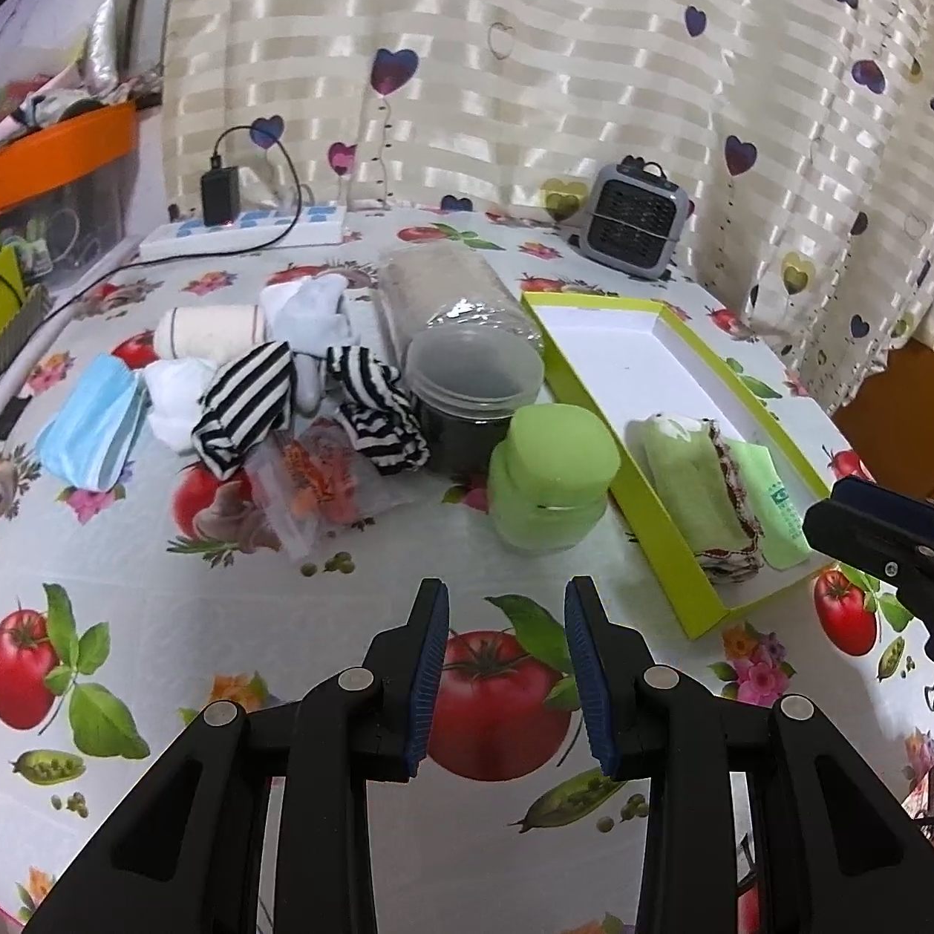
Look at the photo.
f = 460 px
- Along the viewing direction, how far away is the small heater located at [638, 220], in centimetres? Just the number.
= 47.5
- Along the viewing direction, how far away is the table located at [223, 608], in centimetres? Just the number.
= 17.4
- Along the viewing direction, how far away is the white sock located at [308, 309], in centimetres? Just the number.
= 23.8
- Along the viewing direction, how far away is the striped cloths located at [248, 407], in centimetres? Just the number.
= 19.9
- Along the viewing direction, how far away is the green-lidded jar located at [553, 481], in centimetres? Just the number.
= 18.5
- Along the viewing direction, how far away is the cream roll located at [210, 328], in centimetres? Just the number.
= 23.9
